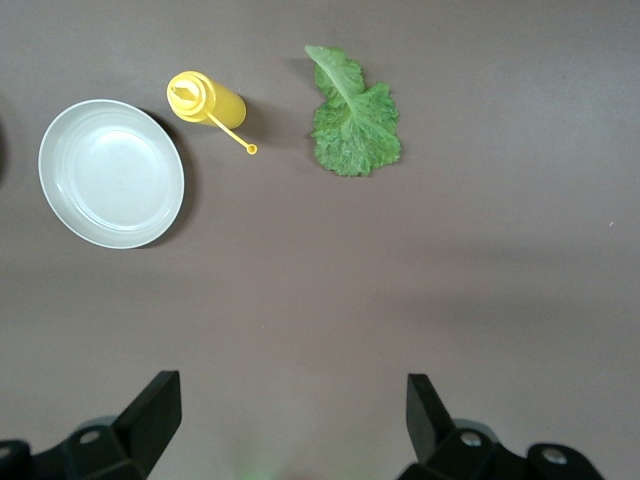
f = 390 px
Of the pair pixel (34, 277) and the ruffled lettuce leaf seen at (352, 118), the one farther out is pixel (34, 277).
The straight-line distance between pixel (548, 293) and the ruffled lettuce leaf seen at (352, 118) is 36.9 centimeters.
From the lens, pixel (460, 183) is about 51.5 centimeters away.
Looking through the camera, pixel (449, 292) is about 55.3 centimeters away.
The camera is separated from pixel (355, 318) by 57.1 centimeters.
